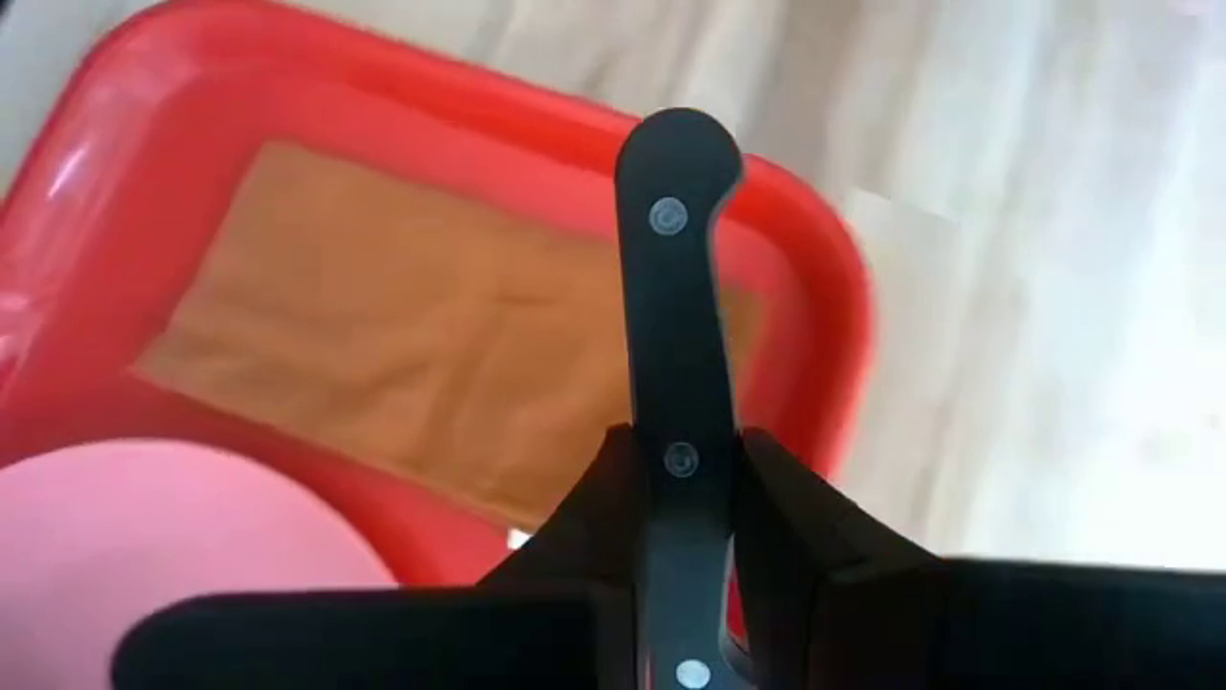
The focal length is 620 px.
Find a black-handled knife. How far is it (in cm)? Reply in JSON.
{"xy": [675, 326], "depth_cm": 10.0}
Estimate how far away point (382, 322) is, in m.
0.26
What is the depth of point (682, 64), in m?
0.29
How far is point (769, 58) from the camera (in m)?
0.29
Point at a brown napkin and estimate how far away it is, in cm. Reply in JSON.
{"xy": [422, 326], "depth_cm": 25.7}
